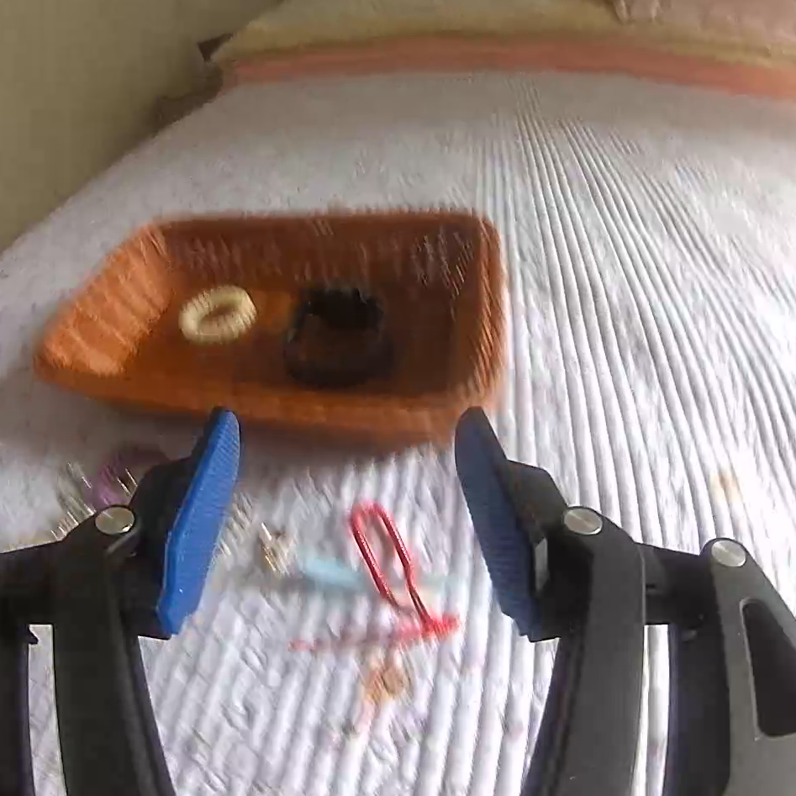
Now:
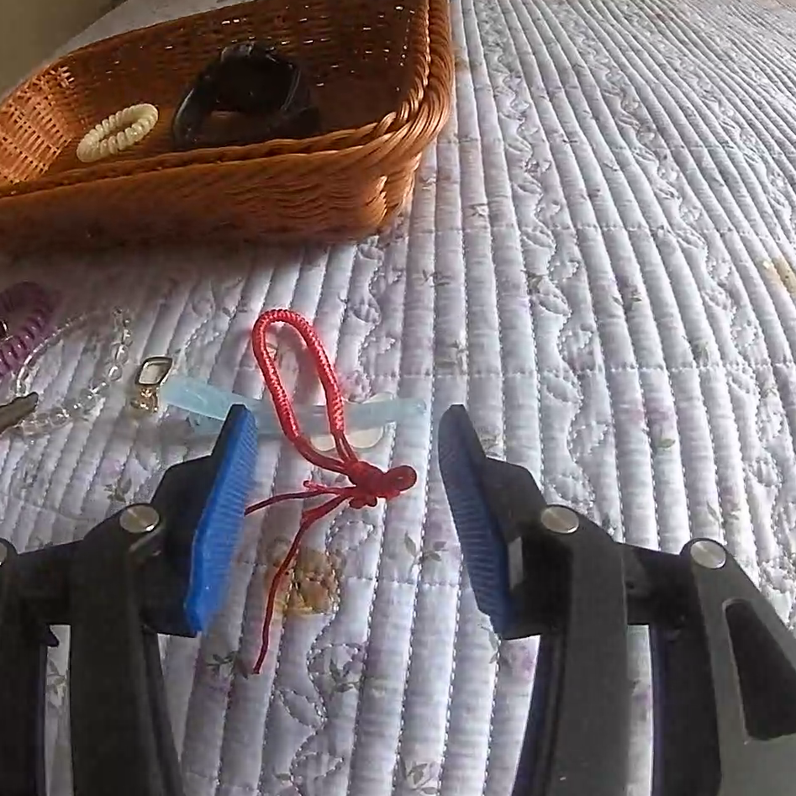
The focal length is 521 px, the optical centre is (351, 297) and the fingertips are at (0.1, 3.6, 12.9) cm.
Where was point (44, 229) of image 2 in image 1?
[162, 407]
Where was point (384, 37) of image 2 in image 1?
[448, 277]
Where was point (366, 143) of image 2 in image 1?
[447, 407]
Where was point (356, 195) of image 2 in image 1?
[426, 423]
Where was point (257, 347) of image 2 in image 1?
[354, 530]
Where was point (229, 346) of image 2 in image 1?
[329, 524]
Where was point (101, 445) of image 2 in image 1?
[234, 589]
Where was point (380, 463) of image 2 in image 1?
[437, 612]
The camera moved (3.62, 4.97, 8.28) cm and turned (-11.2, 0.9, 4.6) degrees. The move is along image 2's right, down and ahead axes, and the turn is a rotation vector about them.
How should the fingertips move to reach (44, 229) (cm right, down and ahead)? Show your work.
In image 1: (162, 407)
Lens distortion: too large to triangulate
Estimated depth ≈ 21.3 cm
Right of the camera ≈ -14.5 cm
Down from the camera ≈ -3.2 cm
Offset = (right, down, depth) - fingertips = (-14.5, -3.2, 21.3) - (0.1, 3.6, 12.9) = (-14.6, -6.8, 8.4) cm
Would closing now pinch that exact spot? no
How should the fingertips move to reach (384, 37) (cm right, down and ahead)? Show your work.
In image 1: (448, 277)
Lens distortion: too large to triangulate
Estimated depth ≈ 27.3 cm
Right of the camera ≈ 1.9 cm
Down from the camera ≈ -15.0 cm
Offset = (right, down, depth) - fingertips = (1.9, -15.0, 27.3) - (0.1, 3.6, 12.9) = (1.8, -18.6, 14.4) cm
Would closing now pinch that exact spot? no
